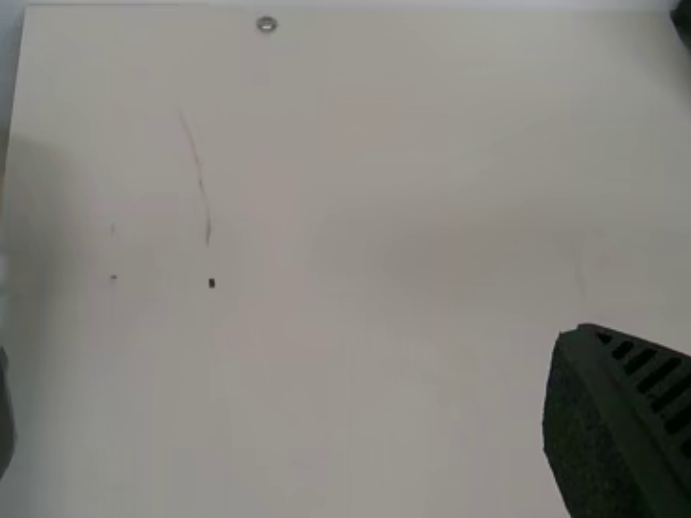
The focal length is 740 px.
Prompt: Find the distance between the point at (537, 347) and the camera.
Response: It's about 44.3 centimeters away.

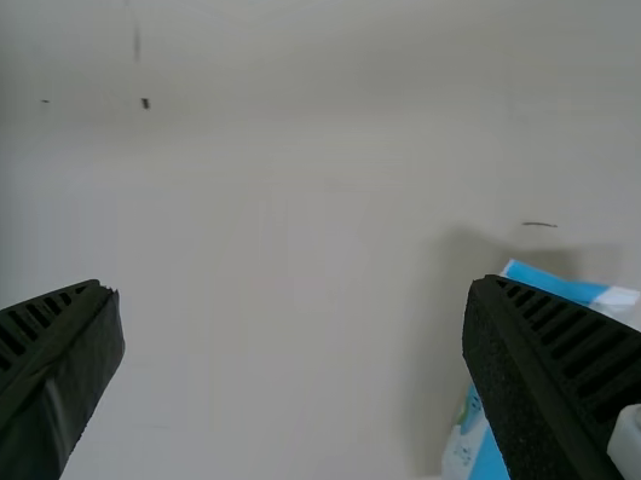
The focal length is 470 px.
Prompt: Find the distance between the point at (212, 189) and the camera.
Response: It's about 28.5 centimeters away.

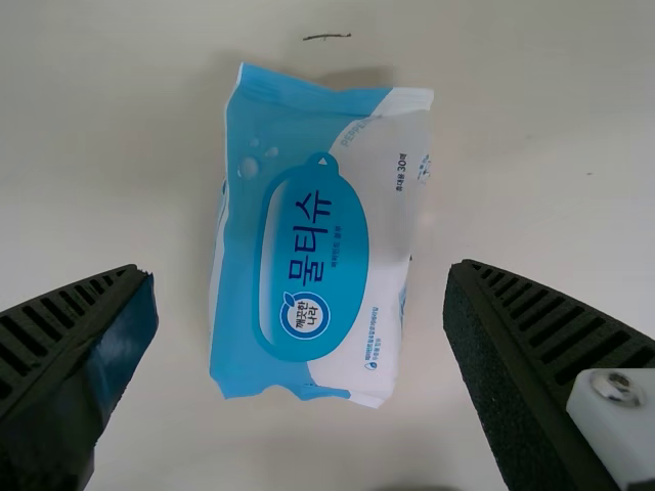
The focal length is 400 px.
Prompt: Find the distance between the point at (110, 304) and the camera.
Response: It's about 9.6 centimeters away.

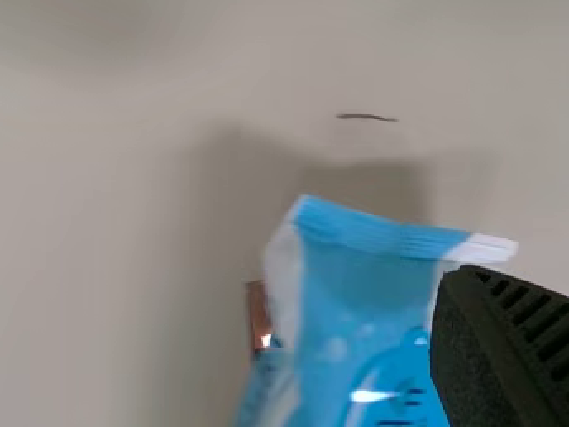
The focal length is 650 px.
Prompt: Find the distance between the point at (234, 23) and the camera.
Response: It's about 21.9 centimeters away.

